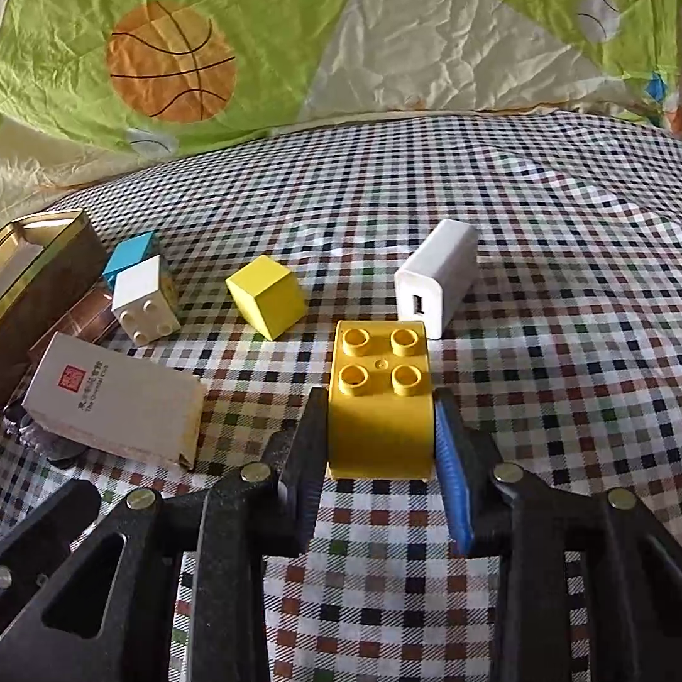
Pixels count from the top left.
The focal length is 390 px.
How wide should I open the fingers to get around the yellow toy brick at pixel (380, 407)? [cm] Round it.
approx. 3 cm
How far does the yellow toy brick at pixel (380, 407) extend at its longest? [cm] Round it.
approx. 5 cm
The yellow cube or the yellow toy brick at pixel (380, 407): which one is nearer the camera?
the yellow toy brick
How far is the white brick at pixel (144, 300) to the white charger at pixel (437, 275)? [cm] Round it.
approx. 15 cm
